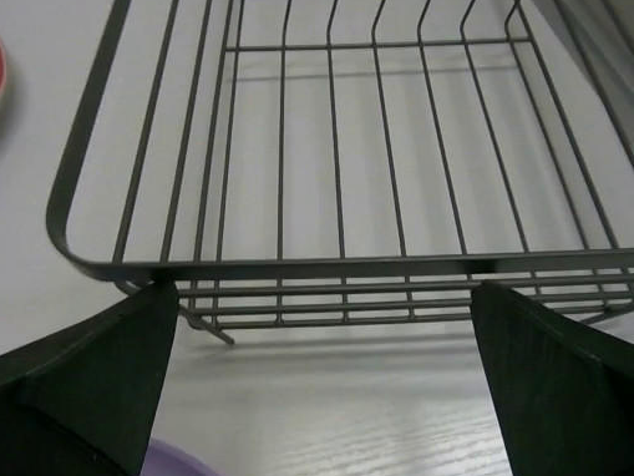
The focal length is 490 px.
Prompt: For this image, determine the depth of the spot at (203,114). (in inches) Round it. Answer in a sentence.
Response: Measured from the camera, the spot at (203,114) is 12 inches away.

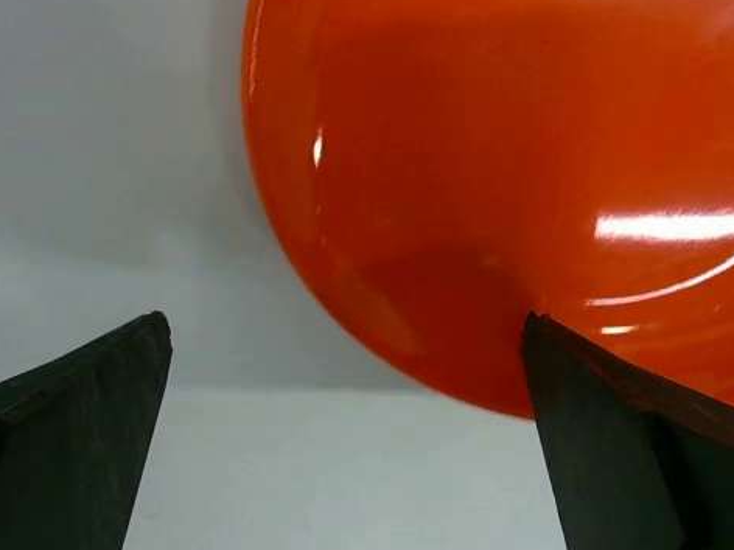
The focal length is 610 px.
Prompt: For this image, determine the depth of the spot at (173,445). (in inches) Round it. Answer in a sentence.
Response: Measured from the camera, the spot at (173,445) is 8 inches away.

